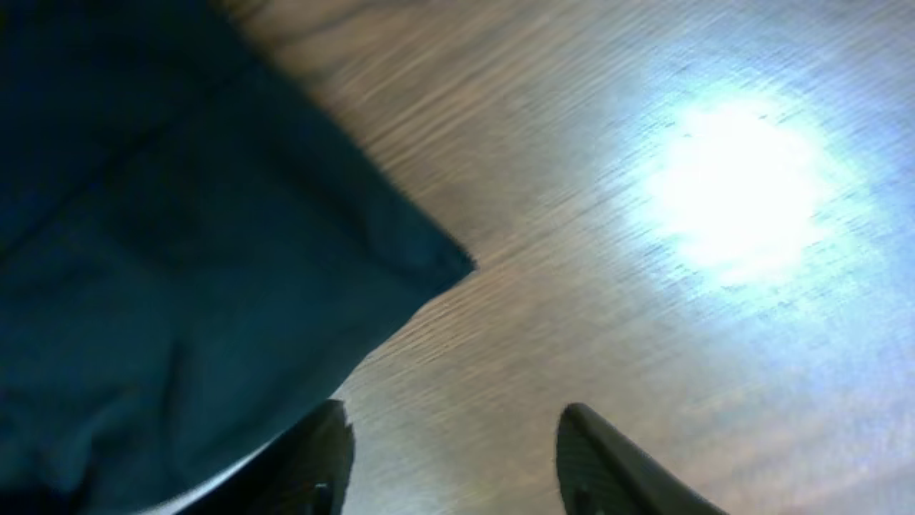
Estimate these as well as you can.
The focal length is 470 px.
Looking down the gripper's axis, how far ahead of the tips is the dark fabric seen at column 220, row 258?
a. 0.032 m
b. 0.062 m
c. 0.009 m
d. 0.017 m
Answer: b
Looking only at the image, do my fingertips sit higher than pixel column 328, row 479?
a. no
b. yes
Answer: b
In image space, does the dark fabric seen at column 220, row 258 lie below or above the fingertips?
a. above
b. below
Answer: a
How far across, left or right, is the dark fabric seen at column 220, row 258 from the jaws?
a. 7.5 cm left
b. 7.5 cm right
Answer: a
